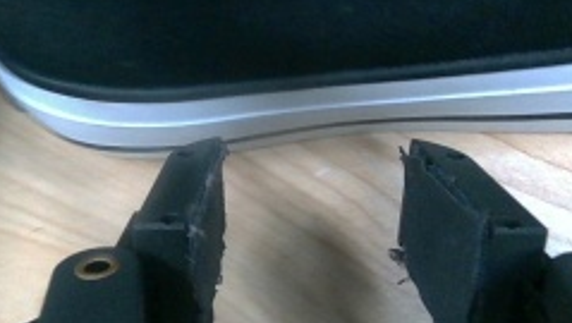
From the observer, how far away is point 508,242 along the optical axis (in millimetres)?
72

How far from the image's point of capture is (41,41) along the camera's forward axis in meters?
0.094

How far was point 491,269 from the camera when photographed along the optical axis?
73mm

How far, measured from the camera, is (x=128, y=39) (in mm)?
92

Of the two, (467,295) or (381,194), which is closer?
(467,295)

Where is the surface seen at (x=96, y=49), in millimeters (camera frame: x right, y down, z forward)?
(-35, -21, 93)

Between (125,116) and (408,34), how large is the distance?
0.058m

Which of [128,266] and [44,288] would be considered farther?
[44,288]

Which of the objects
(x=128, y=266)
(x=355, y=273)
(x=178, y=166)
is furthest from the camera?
(x=355, y=273)

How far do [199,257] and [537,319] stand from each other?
1.87 inches

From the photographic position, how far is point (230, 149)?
129 mm

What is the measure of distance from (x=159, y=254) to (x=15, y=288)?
0.220 feet

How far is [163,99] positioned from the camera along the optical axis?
0.333 feet

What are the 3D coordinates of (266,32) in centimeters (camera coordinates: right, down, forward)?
(-0.4, -2.4, 9.6)

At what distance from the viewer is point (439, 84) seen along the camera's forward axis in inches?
4.32

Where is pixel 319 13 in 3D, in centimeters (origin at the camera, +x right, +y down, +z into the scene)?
(0.6, -2.7, 9.6)

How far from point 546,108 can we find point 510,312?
63 millimetres

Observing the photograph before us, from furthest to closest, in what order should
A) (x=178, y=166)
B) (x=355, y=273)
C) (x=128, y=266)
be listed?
1. (x=355, y=273)
2. (x=178, y=166)
3. (x=128, y=266)

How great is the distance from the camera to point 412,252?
102mm

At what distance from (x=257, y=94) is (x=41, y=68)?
0.042 m

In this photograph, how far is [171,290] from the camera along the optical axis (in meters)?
0.072
